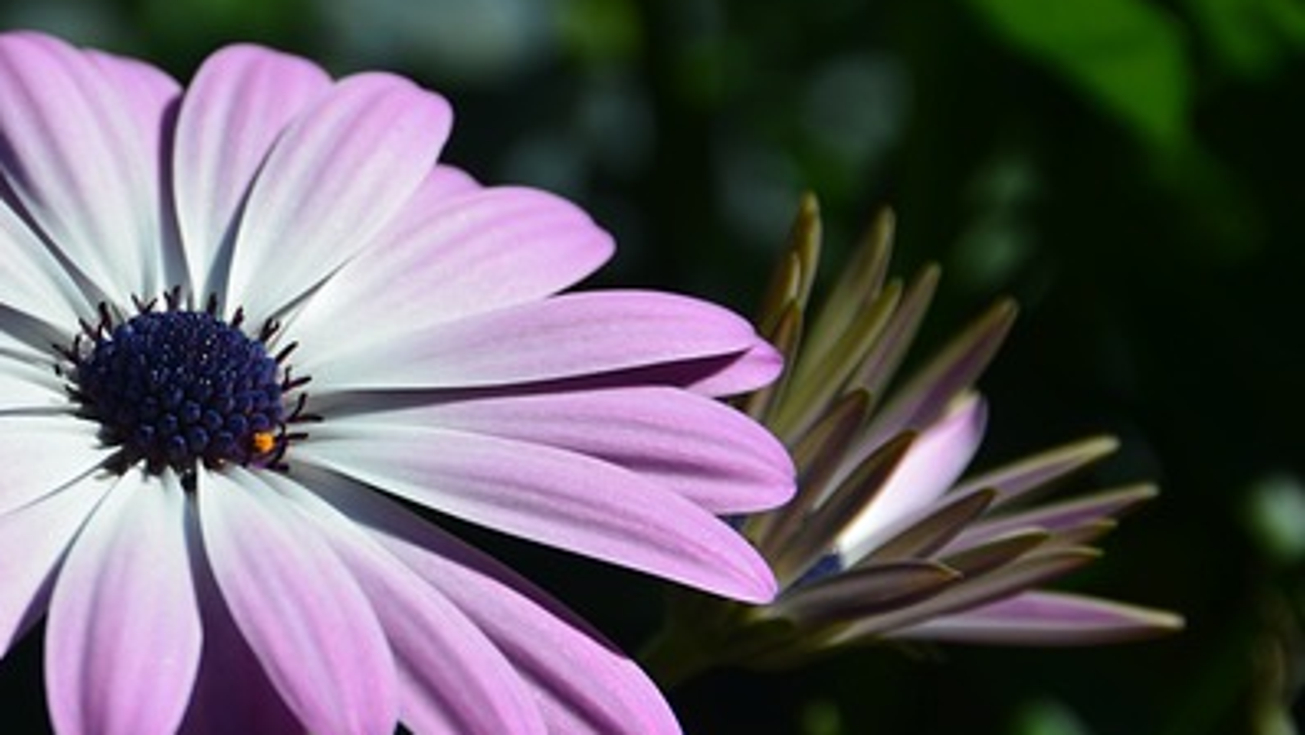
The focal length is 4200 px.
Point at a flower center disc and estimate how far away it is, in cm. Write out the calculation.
Position in the image: (181, 392)
Opposite edges: (70, 356), (283, 421)
Apparent size = √((283 - 70)² + (421 - 356)²) = 223 px
True size ≈ 1.1 cm
Distance = focal length · true size / apparent size = 4200 · 1.1 / 223 = 20.7 cm
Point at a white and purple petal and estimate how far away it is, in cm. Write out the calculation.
Position in the image: (549, 503)
Opposite edges: (319, 434), (772, 572)
Apparent size = √((772 - 319)² + (572 - 434)²) = 474 px
True size ≈ 2.2 cm
Distance = focal length · true size / apparent size = 4200 · 2.2 / 474 = 19.5 cm
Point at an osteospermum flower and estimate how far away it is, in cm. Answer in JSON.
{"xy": [195, 428], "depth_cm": 20.9}
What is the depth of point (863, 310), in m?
0.20
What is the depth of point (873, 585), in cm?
19.4
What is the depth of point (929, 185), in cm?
31.1
